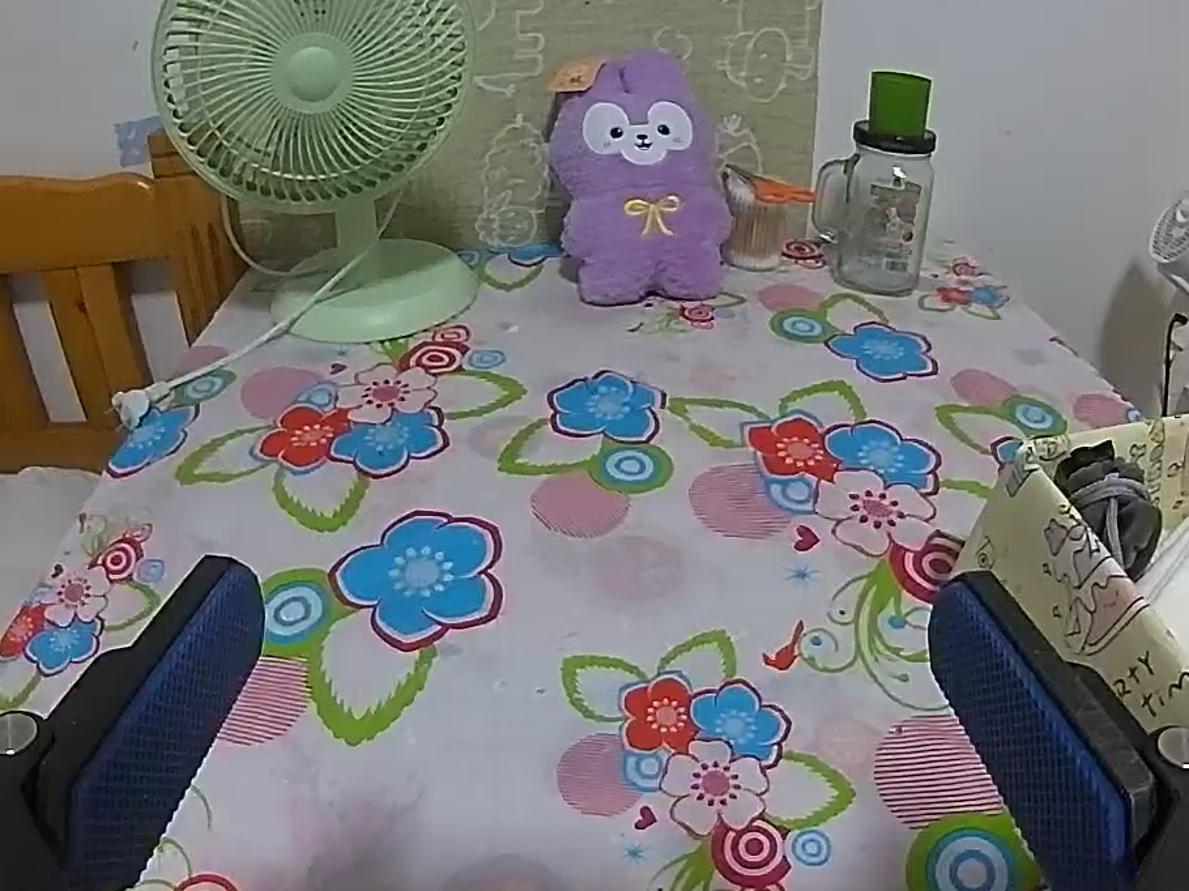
Q1. If the purple plush toy slid into the green lid, which way would the green lid get knocked from the camera's view, right or left?
a) right b) left
A1. a

Q2. Pick the item nearer the photo's left edge: the green lid or the purple plush toy?
a) the green lid b) the purple plush toy
A2. b

Q3. Would turning the camera to the right make the green desk fan drift toward the edge of the frame?
a) yes b) no
A3. a

